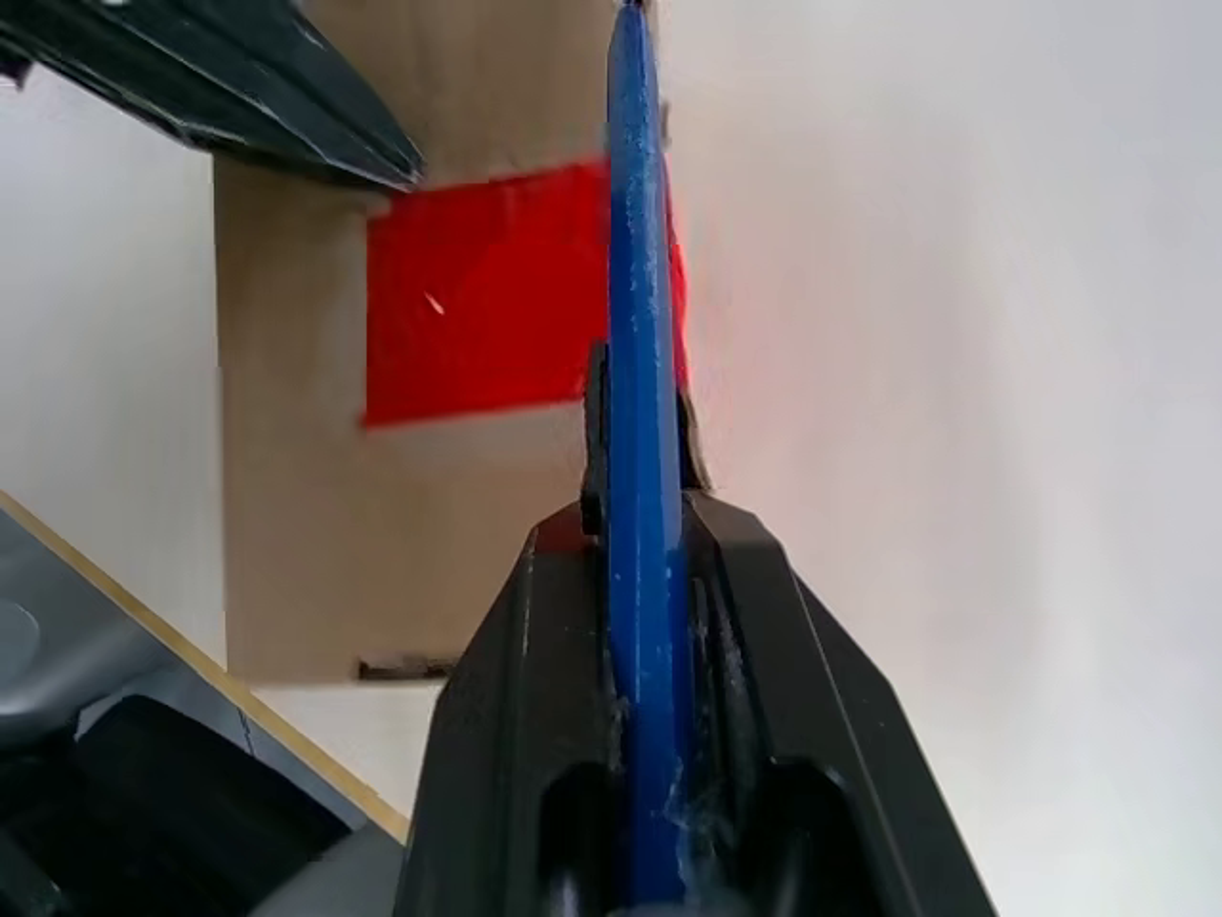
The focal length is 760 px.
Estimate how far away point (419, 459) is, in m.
0.142
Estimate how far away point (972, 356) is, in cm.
18.9
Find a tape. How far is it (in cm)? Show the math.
Location: (478, 287)
Edges: (486, 184), (486, 411)
Apparent size = 411 - 184 = 227 px
Actual size ≈ 4.4 cm
Depth = focal length × actual size / apparent size = 760 × 4.4 / 227 = 14.7 cm
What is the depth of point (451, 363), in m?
0.144
